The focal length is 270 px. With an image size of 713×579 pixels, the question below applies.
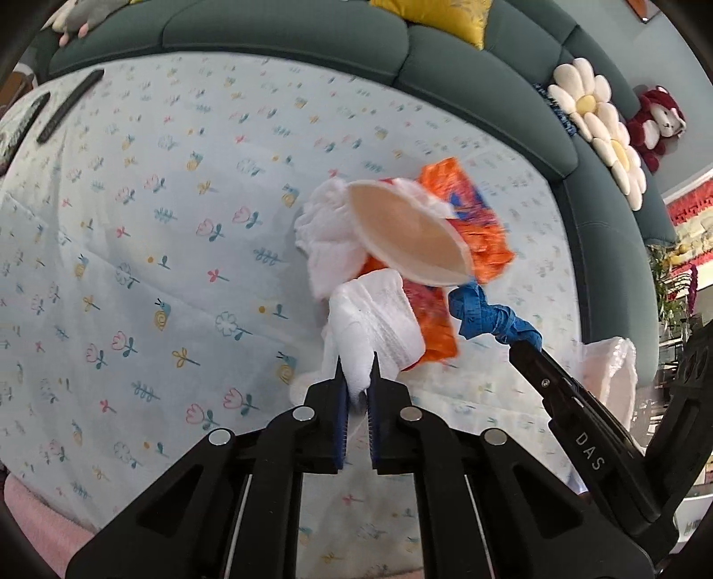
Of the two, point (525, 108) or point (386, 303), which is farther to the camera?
point (525, 108)

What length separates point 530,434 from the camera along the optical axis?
0.737ft

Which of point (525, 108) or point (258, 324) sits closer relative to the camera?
point (258, 324)

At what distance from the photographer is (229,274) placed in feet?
0.594

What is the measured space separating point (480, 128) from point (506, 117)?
96 millimetres

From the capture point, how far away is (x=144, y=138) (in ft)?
0.590

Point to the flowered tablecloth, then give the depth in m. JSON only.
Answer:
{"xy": [133, 249], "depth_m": 0.159}

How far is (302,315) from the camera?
0.624ft

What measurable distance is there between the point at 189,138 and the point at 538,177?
1.662 feet

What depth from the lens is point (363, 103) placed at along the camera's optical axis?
10.96 inches

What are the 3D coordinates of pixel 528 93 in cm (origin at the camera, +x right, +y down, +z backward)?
(59.7, -68.6, -63.1)

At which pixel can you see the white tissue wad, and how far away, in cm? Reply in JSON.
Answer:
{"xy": [379, 324], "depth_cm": 12.9}

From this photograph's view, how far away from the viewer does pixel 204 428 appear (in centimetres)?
14.6

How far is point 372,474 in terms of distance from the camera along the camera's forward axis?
171 millimetres

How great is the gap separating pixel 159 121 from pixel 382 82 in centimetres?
59.2

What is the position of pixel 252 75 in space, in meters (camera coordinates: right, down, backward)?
(-0.130, -0.265, -0.243)

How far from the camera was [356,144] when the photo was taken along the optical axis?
25.3 centimetres

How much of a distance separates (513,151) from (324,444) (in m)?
0.487

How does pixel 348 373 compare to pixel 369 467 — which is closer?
pixel 348 373
